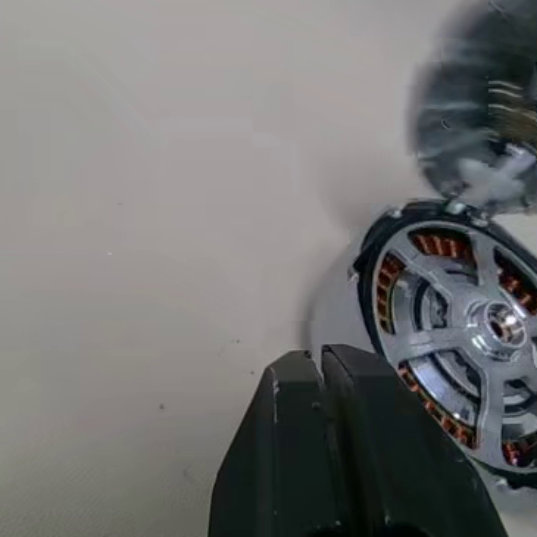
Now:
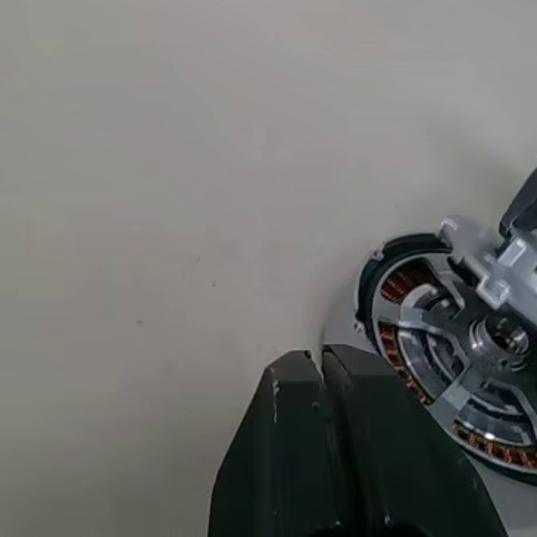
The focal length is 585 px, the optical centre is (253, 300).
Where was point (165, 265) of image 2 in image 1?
[245, 345]
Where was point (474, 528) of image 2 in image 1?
on the gripper
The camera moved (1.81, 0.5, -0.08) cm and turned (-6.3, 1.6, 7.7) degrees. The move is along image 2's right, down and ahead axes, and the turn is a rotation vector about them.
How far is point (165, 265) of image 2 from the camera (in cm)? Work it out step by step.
Match in image 1: (245, 345)
Lens distortion: small
With the camera's turn undone = (245, 345) rotated by (6.3, -1.6, -7.7) degrees = (231, 283)
Parallax in x = 231 - 165 = 66 px
Pixels from centre = 231 - 253 = -22 px
Depth = (focal length * move right - pixels from centre * move ahead) / parallax = (585 * 1.81 - (-22) * (-0.08)) / 66 = (1058.85 - 1.76) / 66 = 1057.09 / 66 = 16.0 cm
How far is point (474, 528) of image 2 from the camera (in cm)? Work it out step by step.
Match in image 1: it moves with the camera, so can't triangulate
Estimated depth: about 6.1 cm
